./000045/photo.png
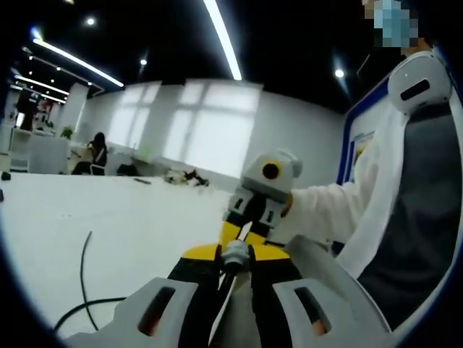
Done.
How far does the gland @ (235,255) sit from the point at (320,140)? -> around 2.78 meters
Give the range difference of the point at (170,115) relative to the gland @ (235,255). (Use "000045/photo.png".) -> around 2.64 meters
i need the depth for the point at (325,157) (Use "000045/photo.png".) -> around 2.31 meters
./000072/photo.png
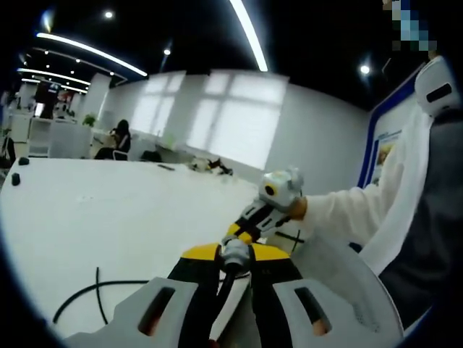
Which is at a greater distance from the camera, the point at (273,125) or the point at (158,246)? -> the point at (273,125)
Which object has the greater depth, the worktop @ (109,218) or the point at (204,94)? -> the point at (204,94)
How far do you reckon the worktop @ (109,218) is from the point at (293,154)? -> around 2.44 meters
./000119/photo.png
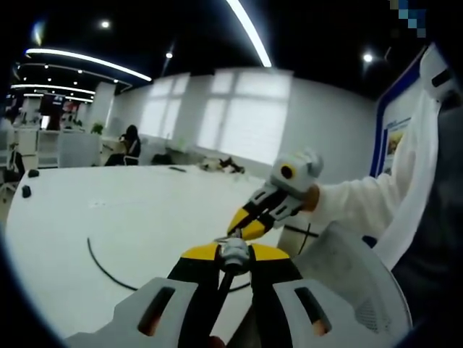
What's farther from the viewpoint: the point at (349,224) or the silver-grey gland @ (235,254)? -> the point at (349,224)
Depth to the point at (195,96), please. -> around 2.91 meters
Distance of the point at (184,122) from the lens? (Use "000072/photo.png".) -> around 2.88 meters
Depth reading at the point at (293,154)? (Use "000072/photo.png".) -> around 2.33 meters
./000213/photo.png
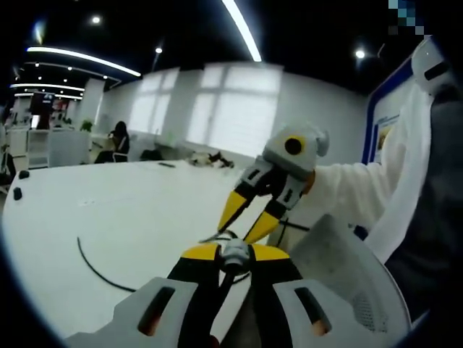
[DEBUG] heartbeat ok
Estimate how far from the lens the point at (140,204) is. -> around 0.54 meters
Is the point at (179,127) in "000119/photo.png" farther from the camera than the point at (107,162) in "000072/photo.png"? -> yes
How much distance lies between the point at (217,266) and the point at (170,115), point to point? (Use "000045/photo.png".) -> around 3.19 meters
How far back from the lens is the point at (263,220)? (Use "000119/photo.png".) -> around 0.23 meters
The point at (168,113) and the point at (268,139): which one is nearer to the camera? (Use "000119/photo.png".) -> the point at (268,139)
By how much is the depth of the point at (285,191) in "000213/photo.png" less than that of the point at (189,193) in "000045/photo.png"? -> 1.20 meters
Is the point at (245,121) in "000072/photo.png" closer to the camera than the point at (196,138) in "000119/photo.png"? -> yes
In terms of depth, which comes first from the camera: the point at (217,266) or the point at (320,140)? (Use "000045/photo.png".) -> the point at (217,266)
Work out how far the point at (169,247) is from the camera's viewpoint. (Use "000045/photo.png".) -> around 0.46 meters
